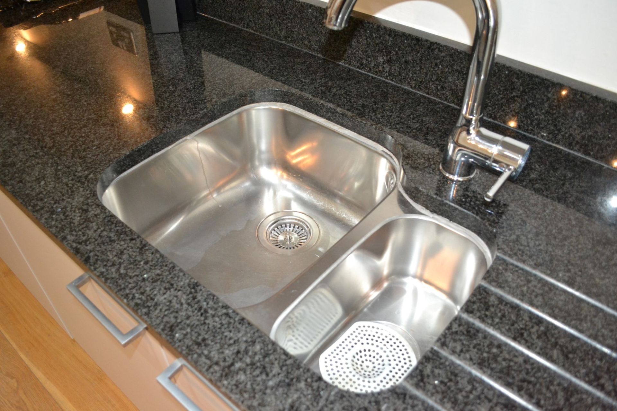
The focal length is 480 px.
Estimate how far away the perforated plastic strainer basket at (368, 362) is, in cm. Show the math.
Edge pixels: (318, 359), (417, 359)
Physical size ≈ 15.8 cm
Size in the image = 417 - 318 = 99 px
Depth = focal length · physical size / size in the image = 480 · 15.8 / 99 = 76.6 cm
